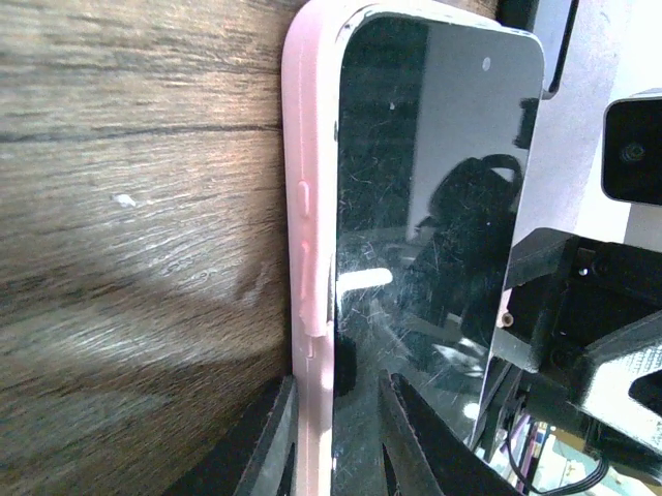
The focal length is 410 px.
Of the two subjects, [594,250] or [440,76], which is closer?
[440,76]

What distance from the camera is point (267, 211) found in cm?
7.8

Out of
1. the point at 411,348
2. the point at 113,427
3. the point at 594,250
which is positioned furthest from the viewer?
the point at 594,250

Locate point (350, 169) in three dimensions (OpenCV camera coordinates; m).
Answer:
(0.003, -0.015, 0.072)

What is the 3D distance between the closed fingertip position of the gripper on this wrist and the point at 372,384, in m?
0.009

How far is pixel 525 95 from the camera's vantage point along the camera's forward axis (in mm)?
105

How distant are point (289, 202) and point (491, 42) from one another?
58 millimetres

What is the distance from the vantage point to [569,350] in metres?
0.177

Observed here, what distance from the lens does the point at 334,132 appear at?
68 mm

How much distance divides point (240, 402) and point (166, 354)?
25 millimetres

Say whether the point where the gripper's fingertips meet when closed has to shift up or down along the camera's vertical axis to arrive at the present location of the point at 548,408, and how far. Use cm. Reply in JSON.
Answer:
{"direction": "down", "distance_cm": 11.5}

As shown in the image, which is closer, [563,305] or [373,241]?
[373,241]

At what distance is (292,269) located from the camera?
0.083 metres

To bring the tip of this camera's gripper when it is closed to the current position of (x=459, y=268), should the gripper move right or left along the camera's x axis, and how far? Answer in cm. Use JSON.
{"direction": "right", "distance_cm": 3.3}

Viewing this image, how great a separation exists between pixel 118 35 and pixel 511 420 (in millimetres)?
429

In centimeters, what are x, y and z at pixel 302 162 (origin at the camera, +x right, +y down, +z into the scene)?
(-0.6, -1.6, 7.1)

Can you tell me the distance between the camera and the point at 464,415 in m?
0.140

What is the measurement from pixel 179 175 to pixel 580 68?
34.9 cm

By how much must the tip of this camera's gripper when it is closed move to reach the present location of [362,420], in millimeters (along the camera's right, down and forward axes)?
(6, 7, 4)

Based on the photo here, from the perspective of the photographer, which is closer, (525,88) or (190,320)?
(190,320)

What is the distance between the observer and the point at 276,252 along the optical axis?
8.3 cm

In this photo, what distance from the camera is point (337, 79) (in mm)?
65

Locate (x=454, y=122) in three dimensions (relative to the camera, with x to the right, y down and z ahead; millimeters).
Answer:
(26, -28, 88)

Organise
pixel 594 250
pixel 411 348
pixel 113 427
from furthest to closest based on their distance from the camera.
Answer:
pixel 594 250 > pixel 411 348 > pixel 113 427

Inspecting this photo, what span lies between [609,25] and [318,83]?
1.425ft

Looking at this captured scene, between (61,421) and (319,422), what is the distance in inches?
1.96

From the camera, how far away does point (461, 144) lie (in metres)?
0.092
